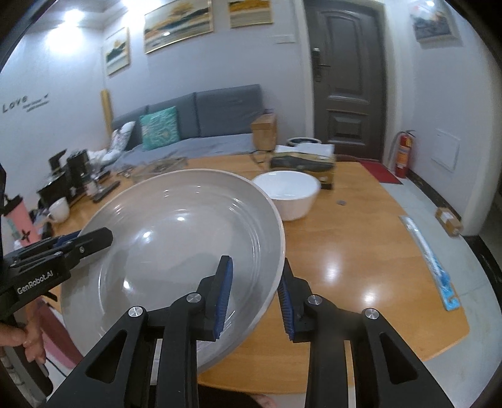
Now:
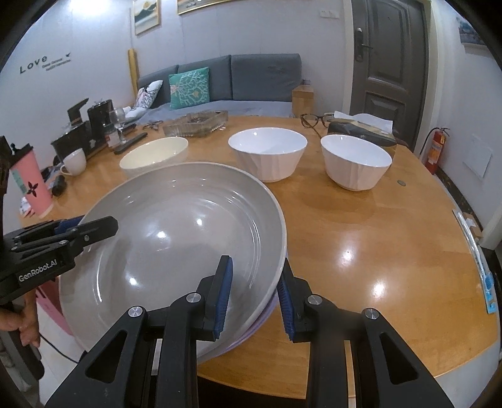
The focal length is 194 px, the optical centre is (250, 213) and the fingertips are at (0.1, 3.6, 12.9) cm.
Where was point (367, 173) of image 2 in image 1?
[291, 206]
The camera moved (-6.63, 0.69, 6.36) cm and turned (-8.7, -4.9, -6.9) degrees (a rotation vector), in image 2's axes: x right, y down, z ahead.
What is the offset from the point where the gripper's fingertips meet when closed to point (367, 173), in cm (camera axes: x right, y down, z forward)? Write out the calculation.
Same point in image 1: (291, 206)
Lens distortion: too large to triangulate
Estimated depth ≈ 22.0 cm
Right of the camera ≈ 15.6 cm
Down from the camera ≈ -5.3 cm
From the fingertips = (right, down, depth) - fingertips = (15.6, -5.3, 22.0) - (0.1, 3.6, 12.9) = (15.5, -8.9, 9.1) cm
Would the fingertips close on that exact spot? no
